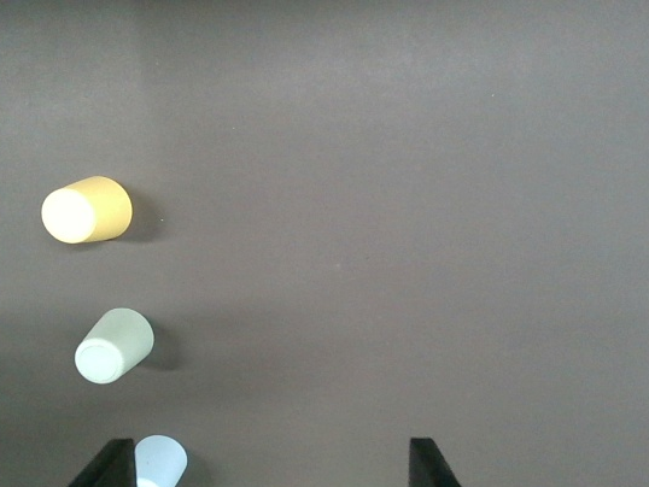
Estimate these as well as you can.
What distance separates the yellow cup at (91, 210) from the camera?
about 49 cm
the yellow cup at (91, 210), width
about 7 cm
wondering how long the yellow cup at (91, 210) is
about 10 cm
